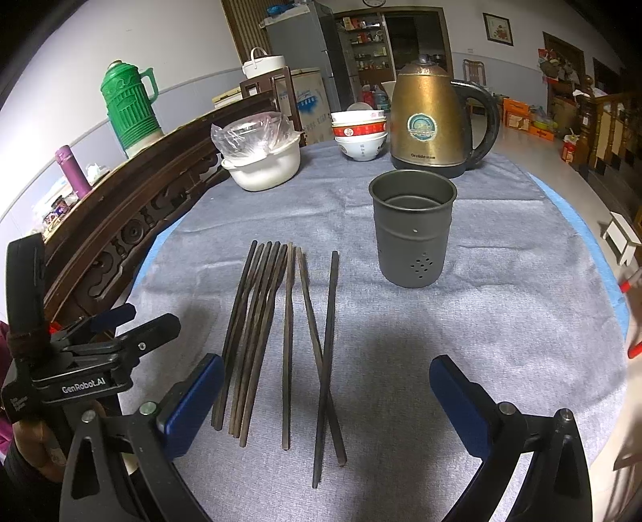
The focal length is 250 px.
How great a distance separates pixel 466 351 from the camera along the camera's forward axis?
7.53 inches

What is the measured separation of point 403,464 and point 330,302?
0.17m

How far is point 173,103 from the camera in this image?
1134 mm

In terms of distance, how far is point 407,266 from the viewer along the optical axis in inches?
8.94

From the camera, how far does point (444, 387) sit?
8.9cm

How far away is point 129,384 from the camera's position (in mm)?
90

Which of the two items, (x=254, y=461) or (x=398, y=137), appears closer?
(x=254, y=461)

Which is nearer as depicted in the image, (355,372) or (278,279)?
(355,372)

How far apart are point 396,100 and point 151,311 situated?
21.33 inches

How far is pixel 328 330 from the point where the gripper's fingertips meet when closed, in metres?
0.11

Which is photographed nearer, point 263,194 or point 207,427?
point 207,427

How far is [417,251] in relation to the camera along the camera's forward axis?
0.690ft

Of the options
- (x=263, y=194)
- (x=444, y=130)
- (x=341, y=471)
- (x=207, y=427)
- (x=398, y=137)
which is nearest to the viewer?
(x=341, y=471)

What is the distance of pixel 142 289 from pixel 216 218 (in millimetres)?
206

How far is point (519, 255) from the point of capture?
0.786ft

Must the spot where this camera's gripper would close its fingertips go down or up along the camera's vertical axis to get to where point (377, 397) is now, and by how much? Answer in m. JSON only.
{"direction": "down", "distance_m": 0.058}

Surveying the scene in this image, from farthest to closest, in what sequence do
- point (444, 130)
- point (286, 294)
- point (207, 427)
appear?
point (444, 130) > point (286, 294) > point (207, 427)

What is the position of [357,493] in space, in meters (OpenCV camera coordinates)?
(0.025, 0.161, 0.137)

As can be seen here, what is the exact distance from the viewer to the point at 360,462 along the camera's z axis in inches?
6.06

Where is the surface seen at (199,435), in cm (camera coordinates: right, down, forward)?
(-12.5, 15.1, 18.8)

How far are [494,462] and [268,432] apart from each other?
0.19 metres

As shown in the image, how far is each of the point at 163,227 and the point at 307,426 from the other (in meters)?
0.55

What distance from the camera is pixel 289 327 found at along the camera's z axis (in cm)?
25.0

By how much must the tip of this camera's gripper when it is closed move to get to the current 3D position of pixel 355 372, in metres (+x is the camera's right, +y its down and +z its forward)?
(0.026, 0.042, 0.077)

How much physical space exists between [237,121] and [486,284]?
1.725 ft

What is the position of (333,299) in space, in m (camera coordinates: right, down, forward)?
(0.009, 0.017, 0.262)

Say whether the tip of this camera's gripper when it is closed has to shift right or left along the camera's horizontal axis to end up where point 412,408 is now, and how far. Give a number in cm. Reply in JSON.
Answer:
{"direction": "right", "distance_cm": 7.0}
